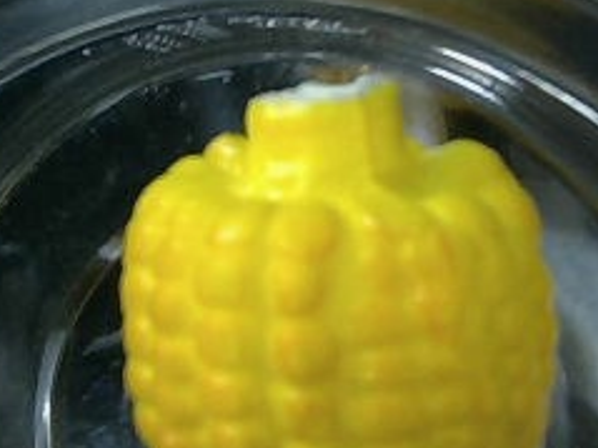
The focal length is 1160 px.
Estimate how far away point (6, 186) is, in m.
0.265
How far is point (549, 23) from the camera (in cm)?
20.1
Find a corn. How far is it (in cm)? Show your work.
Pixel: (339, 291)
Edge pixels: (128, 372), (551, 372)
Span in pixels = 551 - 128 = 423 px
Actual span: about 4.3 cm
Depth = focal length * actual span / span in pixels = 1160 * 4.3 / 423 = 11.8 cm
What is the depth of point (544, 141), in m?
0.232
